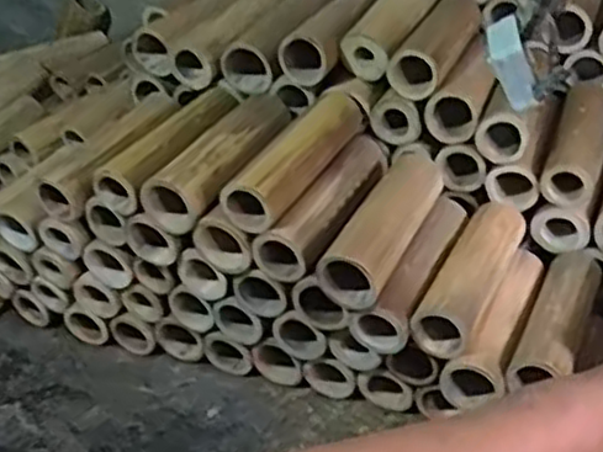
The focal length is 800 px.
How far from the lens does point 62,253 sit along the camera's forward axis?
0.854 meters

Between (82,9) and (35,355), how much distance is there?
0.640 m

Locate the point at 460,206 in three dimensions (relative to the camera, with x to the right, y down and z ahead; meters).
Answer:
(0.161, -0.020, 0.803)

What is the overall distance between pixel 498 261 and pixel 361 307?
0.137 m

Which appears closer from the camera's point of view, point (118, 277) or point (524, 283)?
point (524, 283)

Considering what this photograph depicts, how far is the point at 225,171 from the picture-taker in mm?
750

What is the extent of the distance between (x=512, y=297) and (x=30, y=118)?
0.719 metres

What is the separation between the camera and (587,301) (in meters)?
0.727

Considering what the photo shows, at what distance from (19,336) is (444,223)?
1.656ft

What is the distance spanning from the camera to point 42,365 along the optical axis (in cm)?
90.2

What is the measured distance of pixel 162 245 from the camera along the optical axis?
77.8 cm

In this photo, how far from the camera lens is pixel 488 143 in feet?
2.466

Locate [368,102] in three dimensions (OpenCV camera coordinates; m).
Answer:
(0.067, -0.124, 0.806)

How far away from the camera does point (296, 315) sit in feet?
2.412

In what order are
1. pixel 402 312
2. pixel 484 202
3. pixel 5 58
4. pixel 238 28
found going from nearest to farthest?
pixel 402 312 → pixel 484 202 → pixel 238 28 → pixel 5 58

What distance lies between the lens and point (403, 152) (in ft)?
2.641

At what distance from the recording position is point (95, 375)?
2.855 ft

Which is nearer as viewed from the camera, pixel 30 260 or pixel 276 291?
pixel 276 291

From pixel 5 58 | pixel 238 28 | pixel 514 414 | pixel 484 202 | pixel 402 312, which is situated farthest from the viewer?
pixel 5 58

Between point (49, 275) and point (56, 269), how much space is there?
17mm

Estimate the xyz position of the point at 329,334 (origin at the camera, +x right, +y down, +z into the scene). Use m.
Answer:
(0.026, 0.099, 0.732)

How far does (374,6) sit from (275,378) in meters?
0.397
